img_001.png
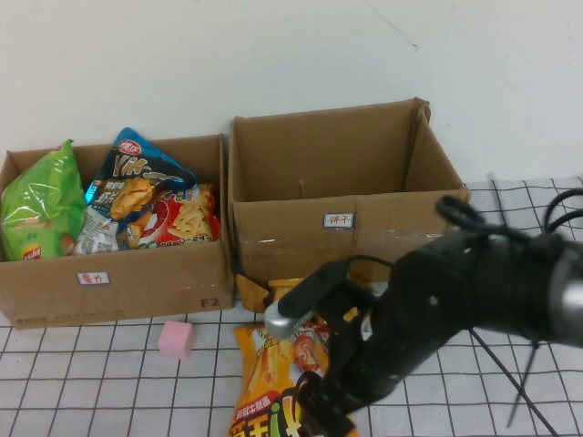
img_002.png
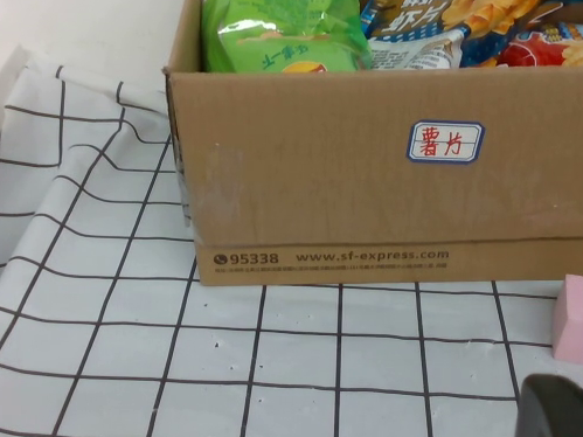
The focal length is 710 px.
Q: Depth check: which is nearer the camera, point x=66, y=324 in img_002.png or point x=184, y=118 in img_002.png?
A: Point x=184, y=118 in img_002.png
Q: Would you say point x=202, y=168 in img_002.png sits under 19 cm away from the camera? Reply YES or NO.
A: NO
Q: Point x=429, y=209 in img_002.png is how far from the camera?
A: 40.4 cm
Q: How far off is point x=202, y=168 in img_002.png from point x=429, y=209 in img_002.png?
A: 13.0 cm
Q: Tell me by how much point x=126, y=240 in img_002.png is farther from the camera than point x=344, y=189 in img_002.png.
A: 9.0 cm
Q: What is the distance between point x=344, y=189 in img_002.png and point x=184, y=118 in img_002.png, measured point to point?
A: 9.6 cm
